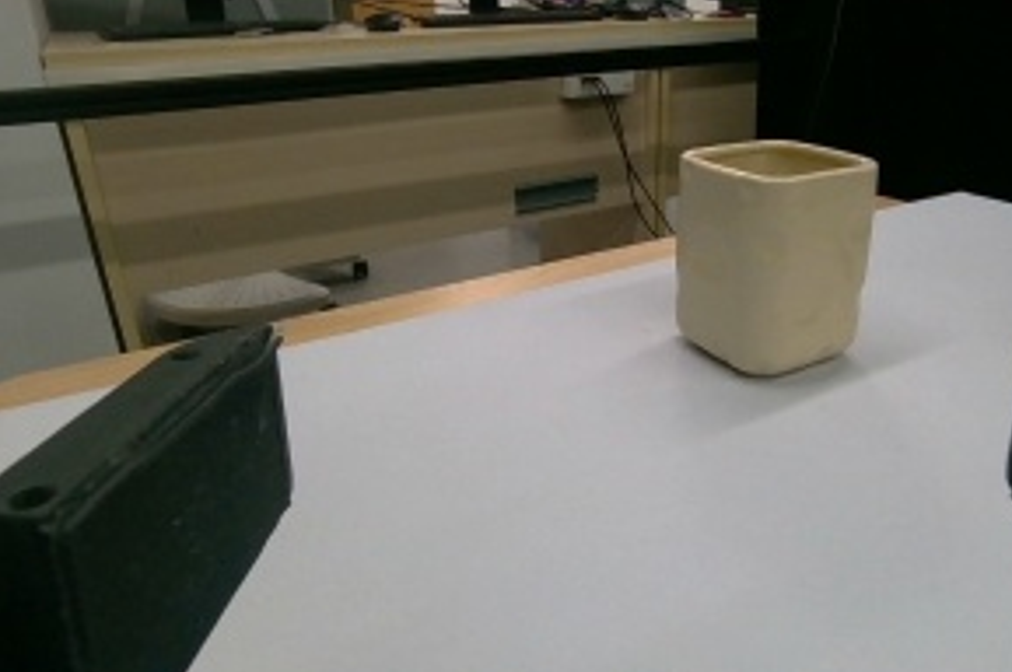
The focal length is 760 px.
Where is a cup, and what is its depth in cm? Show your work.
Pixel: (772, 253)
Opposite edges: (677, 259), (866, 259)
Size in pixels = 866 − 677 = 189 px
Actual size ≈ 9.6 cm
Distance = focal length × actual size / size in pixels = 760 × 9.6 / 189 = 38.6 cm
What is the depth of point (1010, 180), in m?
1.139
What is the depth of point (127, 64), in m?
1.197
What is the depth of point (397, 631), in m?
0.244
